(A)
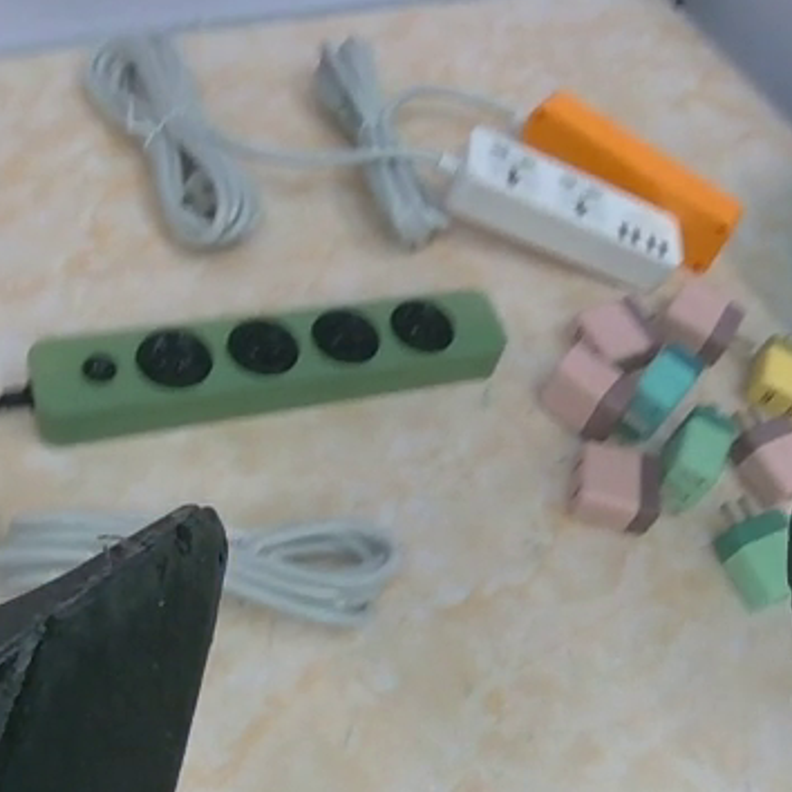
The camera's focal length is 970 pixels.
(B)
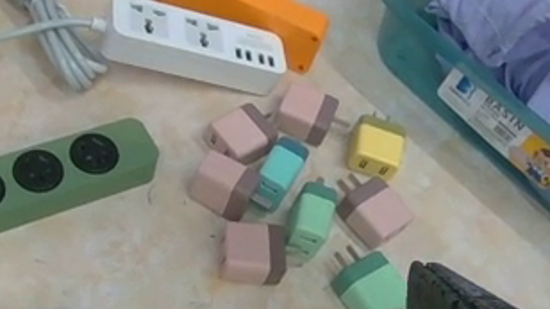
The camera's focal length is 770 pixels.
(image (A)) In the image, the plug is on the right.
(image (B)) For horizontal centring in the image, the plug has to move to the left.
